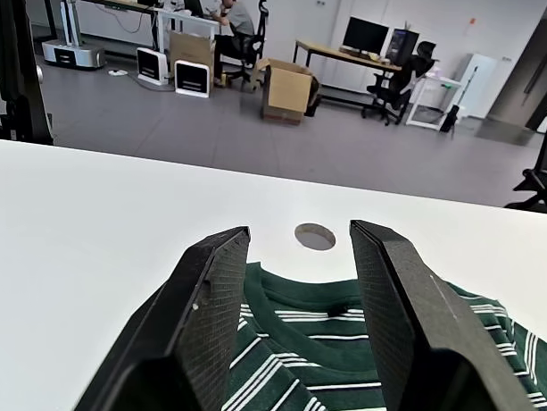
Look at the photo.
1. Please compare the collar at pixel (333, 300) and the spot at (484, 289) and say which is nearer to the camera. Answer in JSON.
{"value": "collar at pixel (333, 300)"}
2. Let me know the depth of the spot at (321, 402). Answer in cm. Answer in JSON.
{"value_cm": 18.6}
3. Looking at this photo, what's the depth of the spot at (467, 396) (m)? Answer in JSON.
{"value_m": 0.051}
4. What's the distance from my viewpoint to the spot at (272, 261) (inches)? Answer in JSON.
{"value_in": 11.6}
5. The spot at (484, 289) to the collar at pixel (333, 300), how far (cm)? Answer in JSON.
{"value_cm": 21.2}
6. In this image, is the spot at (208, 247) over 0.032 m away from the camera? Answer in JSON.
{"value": true}
